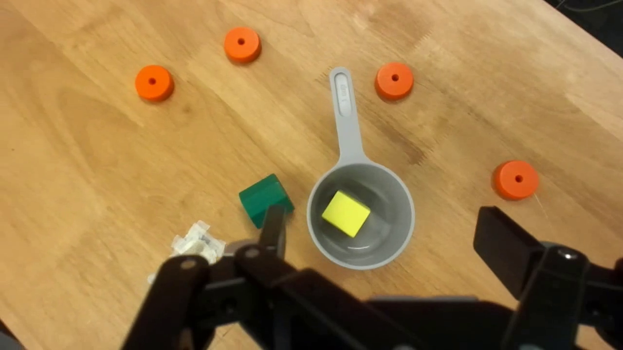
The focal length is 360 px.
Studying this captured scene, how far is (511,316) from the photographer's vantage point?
81 millimetres

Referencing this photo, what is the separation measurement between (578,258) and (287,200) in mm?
223

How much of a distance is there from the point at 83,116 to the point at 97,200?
0.088m

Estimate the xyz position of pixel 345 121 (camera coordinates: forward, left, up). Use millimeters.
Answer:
(294, -26, 46)

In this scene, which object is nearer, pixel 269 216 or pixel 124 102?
pixel 269 216

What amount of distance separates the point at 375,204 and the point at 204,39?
0.245 meters

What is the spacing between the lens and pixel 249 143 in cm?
35.3

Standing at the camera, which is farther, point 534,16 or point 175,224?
point 534,16

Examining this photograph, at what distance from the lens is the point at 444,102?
354 millimetres

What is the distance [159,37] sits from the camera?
373 mm

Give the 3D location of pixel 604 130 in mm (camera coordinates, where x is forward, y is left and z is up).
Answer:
(346, -282, 45)

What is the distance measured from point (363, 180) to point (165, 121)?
206mm

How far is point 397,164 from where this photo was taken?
13.64 inches

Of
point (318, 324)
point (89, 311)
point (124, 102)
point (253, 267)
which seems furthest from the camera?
point (124, 102)

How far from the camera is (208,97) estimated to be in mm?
362

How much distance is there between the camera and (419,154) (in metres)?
0.347

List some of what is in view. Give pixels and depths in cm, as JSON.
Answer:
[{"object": "yellow cube", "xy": [345, 213], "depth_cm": 30.8}, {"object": "green faceted block", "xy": [264, 196], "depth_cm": 30.8}]

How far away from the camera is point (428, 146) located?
0.348m
